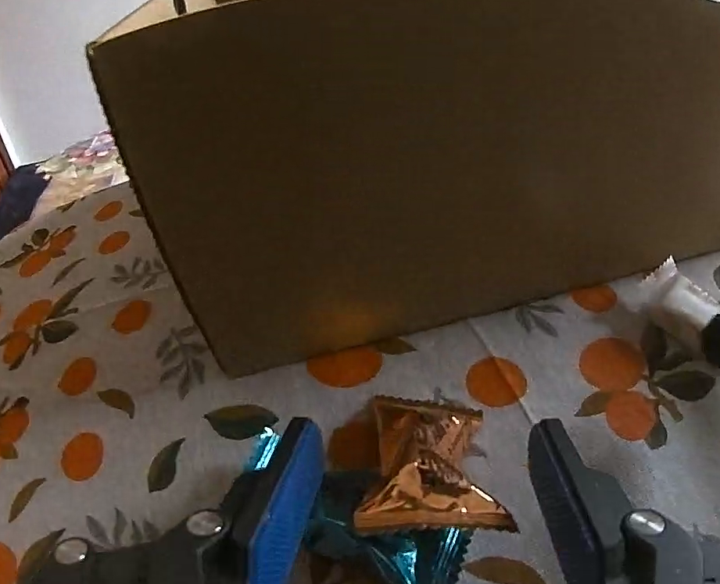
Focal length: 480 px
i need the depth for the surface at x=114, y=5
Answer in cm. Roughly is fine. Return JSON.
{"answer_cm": 139}
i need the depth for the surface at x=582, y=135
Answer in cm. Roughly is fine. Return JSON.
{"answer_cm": 13}
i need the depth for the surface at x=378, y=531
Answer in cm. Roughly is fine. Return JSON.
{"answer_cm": 10}
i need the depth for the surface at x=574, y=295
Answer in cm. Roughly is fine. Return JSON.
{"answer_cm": 18}
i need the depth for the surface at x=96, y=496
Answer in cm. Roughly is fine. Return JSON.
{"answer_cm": 14}
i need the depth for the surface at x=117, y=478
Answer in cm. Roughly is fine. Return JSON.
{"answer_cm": 14}
